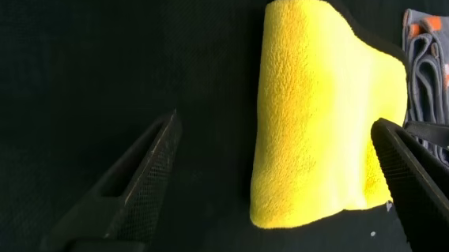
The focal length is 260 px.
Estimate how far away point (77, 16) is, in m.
0.12
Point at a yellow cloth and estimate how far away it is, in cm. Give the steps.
Position in the image: (333, 87)
Edge pixels: (323, 216), (338, 13)
Span in the image = √((338 − 323)² + (216 − 13)²) = 204 px
Physical span ≈ 12.8 cm
Distance = focal length × physical span ÷ span in the image = 260 × 12.8 ÷ 204 = 16.3 cm
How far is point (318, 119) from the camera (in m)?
0.15
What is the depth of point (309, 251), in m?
0.23
